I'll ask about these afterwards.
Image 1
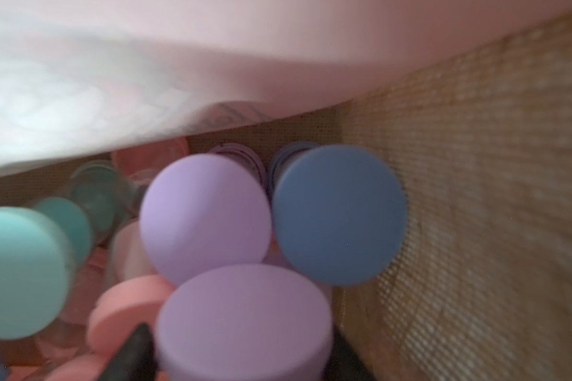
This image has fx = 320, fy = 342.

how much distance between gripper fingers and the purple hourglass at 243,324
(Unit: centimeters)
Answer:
1.9 centimeters
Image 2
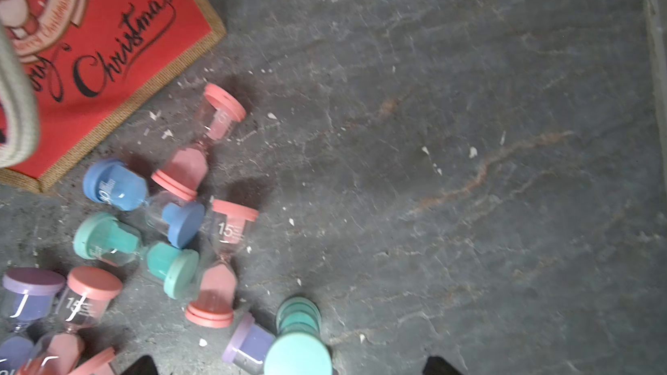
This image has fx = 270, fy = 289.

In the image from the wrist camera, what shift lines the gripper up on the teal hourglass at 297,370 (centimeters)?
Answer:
0.0 centimeters to the left; 7.3 centimeters down
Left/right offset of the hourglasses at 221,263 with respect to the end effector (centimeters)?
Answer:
7.3 centimeters to the left
